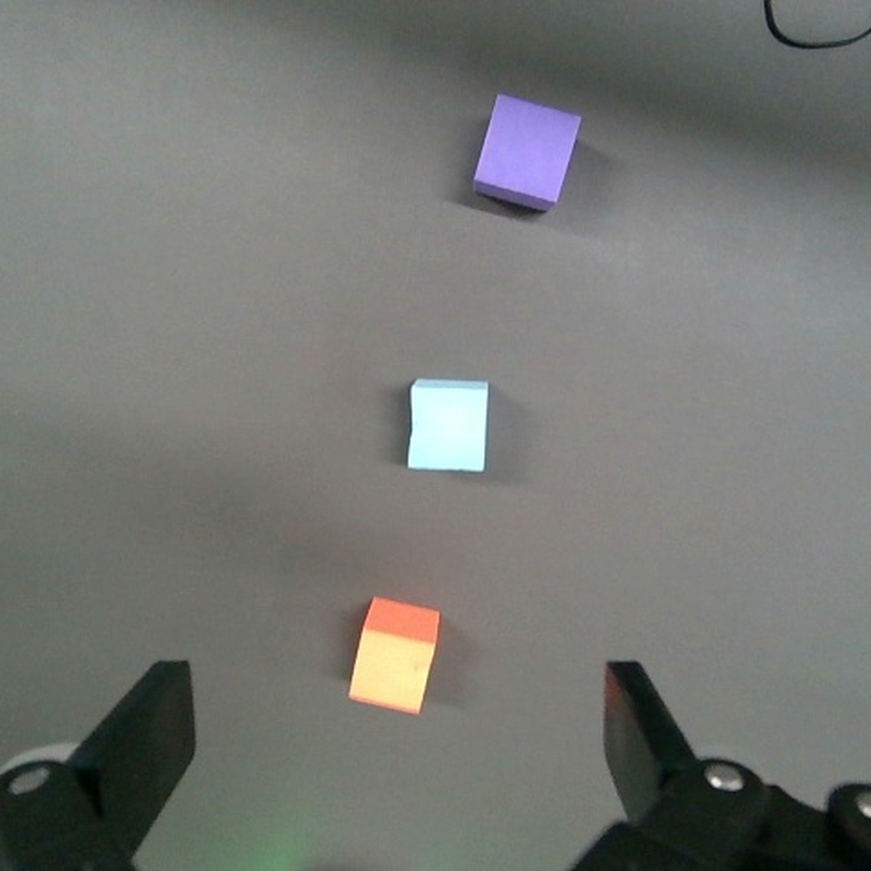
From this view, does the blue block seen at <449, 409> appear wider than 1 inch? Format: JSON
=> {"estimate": true}
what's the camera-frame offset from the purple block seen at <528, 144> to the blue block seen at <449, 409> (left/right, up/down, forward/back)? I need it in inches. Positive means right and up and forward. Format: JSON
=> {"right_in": -2.2, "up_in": -7.3, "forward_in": 1.4}
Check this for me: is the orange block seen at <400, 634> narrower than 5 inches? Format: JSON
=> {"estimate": true}
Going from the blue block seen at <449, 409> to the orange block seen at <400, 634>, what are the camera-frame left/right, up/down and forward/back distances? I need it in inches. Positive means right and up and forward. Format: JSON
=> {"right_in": -1.5, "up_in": -7.2, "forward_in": 1.8}
